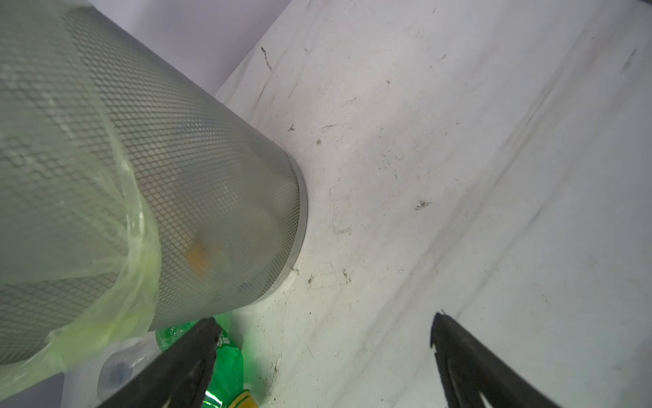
> I'd like the distance from the camera to pixel 249,64.
Close to 42.7 cm.
> Can you estimate how far the green bottle at 230,368 is from pixel 431,197?
About 26.5 cm.
> Estimate the true distance between pixel 527,343 and pixel 412,95.
Approximately 21.3 cm.
> Estimate the camera's range to the green bottle at 230,368.
About 24.6 cm.
